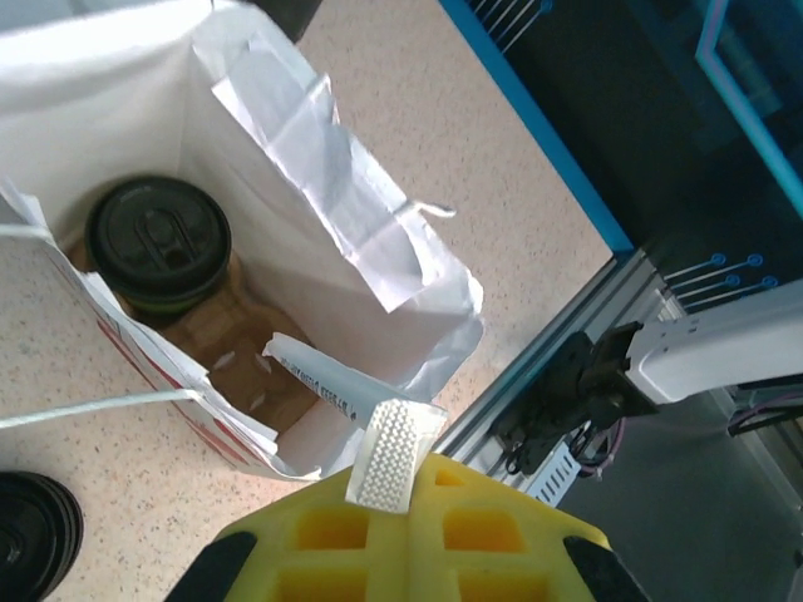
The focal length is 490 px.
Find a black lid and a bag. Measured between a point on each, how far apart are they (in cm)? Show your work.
Black lid: pixel (157, 232), depth ≈ 31.1 cm
Bag: pixel (205, 99), depth ≈ 27.3 cm
Offset across the image ≈ 8.3 cm
Depth offset = 31.1 − 27.3 = 3.8 cm
Straight-line distance = √(offset across the image² + depth offset²) = √(8.3² + 3.8²) = 9.1 cm
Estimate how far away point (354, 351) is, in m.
0.372
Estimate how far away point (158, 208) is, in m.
0.314
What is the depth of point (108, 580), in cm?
35.0
